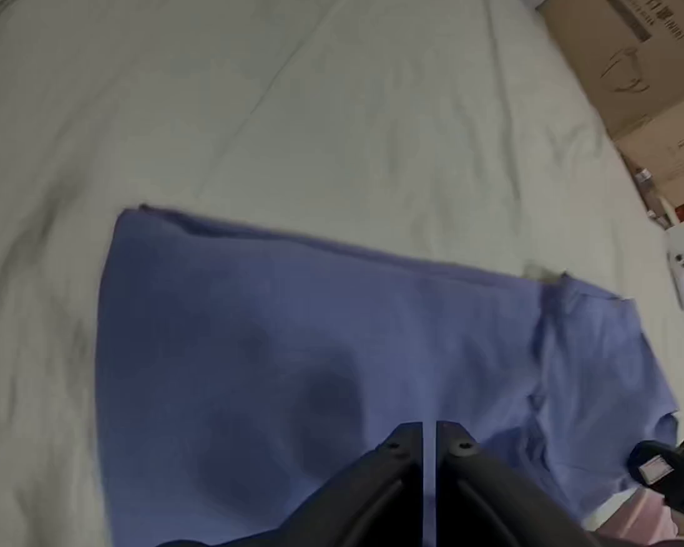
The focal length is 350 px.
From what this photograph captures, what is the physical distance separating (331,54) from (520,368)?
0.873 ft

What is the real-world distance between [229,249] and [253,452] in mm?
88

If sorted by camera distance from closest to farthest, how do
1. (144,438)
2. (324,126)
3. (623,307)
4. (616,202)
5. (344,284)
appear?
(144,438) → (344,284) → (324,126) → (623,307) → (616,202)

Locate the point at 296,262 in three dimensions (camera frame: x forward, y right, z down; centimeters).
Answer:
(17.2, -2.2, -0.5)

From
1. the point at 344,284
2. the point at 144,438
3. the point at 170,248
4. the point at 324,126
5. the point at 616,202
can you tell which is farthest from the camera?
the point at 616,202

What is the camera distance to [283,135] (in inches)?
7.85

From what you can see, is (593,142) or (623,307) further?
(593,142)

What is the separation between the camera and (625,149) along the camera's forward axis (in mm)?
571

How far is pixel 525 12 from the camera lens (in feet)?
2.127

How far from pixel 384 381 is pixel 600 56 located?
0.921 meters

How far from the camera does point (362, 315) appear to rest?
0.176 meters

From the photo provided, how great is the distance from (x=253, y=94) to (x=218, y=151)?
5.1 centimetres

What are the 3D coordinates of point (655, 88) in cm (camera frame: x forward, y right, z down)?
(46.4, 61.7, -40.3)

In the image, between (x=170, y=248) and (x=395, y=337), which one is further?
(x=395, y=337)

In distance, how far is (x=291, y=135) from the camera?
0.203 meters

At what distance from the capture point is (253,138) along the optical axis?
7.51 inches

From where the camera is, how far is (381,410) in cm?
16.0

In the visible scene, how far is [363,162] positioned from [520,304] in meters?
0.143

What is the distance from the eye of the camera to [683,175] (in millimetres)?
600

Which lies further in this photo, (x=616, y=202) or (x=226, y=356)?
(x=616, y=202)

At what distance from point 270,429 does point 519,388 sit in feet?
0.484

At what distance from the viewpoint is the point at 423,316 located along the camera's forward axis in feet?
0.622

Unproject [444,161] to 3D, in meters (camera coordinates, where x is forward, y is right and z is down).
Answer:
(0.254, 0.075, -0.087)
